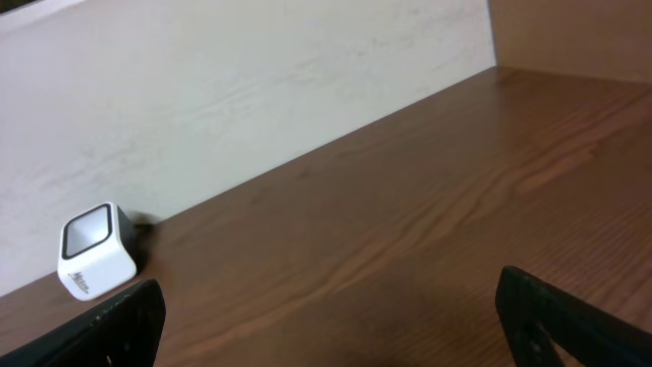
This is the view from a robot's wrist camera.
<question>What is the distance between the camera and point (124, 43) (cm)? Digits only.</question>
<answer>47.7</answer>
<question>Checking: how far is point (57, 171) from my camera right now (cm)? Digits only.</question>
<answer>52.1</answer>
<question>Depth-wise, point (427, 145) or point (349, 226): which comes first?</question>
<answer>point (349, 226)</answer>
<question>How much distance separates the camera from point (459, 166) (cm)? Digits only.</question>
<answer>42.6</answer>
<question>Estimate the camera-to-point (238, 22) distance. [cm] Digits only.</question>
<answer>50.4</answer>
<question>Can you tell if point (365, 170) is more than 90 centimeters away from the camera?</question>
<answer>Nope</answer>
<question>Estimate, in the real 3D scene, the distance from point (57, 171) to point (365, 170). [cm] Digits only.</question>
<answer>48.7</answer>
